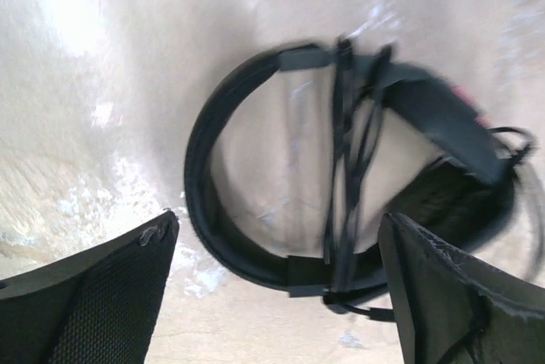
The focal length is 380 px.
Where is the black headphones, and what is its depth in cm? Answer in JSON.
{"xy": [456, 198], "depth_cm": 22.8}
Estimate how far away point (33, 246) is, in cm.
23.2
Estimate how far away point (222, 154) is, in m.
0.236
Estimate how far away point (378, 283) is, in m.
0.239
